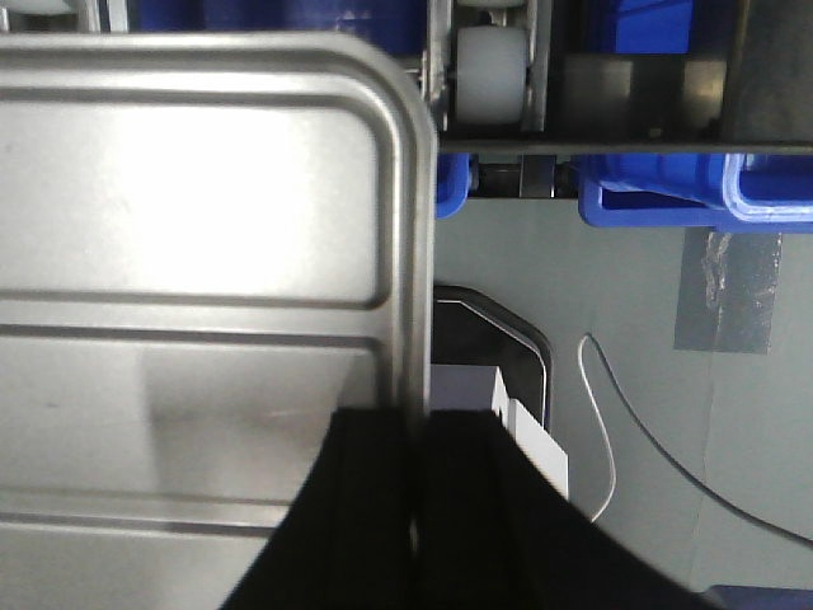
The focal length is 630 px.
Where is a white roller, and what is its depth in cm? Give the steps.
Location: (492, 54)
Edge pixels: (456, 74), (525, 74)
Size in pixels = 525 - 456 = 69 px
Physical size ≈ 2.4 cm
Distance from the camera = focal length × physical size / size in pixels = 630 × 2.4 / 69 = 21.9 cm
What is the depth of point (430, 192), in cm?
11.4
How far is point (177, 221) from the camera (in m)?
0.113
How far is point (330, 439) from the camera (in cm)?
9.9
